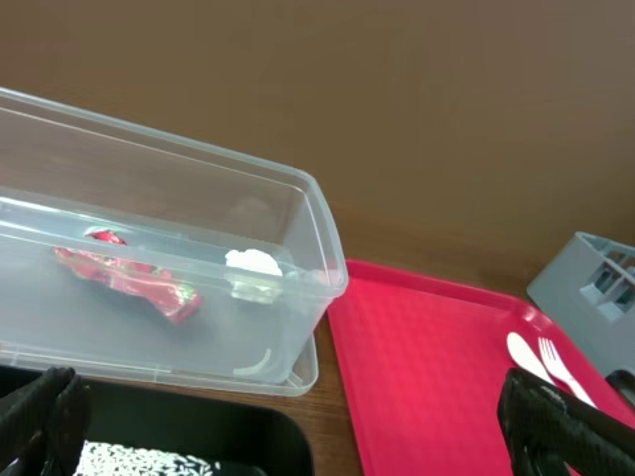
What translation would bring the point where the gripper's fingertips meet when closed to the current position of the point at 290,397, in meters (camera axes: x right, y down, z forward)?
(-0.014, 0.081, 0.213)

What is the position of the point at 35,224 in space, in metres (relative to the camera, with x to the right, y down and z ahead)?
(-0.246, -0.012, 0.358)

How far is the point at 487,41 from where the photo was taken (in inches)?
21.82

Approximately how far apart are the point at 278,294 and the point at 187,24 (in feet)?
1.303

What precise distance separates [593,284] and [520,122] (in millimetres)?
241

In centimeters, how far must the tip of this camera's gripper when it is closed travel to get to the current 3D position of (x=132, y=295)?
17.3

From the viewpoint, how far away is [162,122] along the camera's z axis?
54.8cm

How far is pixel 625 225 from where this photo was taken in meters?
0.739

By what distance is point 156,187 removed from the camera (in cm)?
38.6

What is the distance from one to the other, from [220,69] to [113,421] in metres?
0.430

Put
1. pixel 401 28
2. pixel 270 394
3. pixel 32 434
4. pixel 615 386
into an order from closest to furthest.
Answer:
pixel 32 434
pixel 270 394
pixel 615 386
pixel 401 28

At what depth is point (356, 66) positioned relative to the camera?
21.52 inches

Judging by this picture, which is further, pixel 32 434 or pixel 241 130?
pixel 241 130

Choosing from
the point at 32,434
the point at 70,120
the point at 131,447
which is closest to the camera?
the point at 32,434

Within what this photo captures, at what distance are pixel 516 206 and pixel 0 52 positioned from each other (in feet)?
2.416

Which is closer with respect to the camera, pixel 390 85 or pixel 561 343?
pixel 561 343

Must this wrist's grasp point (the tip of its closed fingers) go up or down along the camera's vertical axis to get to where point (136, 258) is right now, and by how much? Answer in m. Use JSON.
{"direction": "up", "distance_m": 0.023}

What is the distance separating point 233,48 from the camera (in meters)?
0.515

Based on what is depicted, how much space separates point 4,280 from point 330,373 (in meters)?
0.232

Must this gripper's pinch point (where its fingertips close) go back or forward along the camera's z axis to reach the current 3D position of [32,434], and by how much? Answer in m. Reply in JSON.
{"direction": "back", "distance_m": 0.021}

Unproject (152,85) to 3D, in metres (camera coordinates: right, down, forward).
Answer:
(-0.205, -0.190, 0.523)

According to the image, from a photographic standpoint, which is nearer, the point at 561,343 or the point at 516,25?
the point at 561,343

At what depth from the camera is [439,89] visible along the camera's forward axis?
577mm

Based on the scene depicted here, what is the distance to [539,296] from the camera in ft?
1.920

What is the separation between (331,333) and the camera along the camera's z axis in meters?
0.384

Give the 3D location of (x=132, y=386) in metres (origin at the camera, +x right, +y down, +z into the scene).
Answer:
(-0.097, 0.079, 0.220)

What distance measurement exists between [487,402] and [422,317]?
0.103 meters
